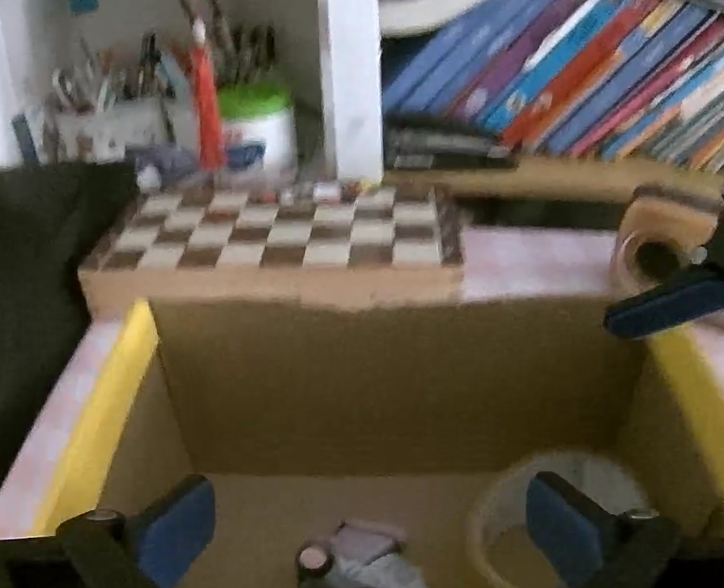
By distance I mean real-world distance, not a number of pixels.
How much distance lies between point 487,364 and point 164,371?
0.488 feet

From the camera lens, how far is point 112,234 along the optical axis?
18.45 inches

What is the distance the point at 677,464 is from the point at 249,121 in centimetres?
49.1

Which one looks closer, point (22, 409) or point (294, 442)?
point (294, 442)

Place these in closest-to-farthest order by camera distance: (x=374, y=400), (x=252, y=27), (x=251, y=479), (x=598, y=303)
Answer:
(x=598, y=303) → (x=374, y=400) → (x=251, y=479) → (x=252, y=27)

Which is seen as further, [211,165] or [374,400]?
[211,165]

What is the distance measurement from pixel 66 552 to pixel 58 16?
2.678 feet

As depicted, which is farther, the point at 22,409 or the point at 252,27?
the point at 252,27

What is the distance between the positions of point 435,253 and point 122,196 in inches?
11.84

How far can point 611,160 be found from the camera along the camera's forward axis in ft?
1.954

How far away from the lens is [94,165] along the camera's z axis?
54.2 cm

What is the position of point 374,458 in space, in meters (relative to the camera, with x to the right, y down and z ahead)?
(0.006, 0.084, 0.301)

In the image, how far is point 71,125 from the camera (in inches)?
25.27

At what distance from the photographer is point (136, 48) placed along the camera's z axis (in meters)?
0.706

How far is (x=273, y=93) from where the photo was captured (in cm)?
59.5

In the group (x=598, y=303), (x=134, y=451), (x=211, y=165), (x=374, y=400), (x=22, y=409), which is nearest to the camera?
(x=134, y=451)

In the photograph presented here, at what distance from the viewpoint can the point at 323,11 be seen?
1.514 ft

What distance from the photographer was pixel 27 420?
355 millimetres

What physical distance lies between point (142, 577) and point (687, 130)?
2.192 feet

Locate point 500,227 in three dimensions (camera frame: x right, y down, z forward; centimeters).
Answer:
(13.4, -6.5, 57.6)

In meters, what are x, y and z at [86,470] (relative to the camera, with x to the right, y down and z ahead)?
(-0.095, 0.059, 0.185)

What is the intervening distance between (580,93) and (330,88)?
25.6 cm

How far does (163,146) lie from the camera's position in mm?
661
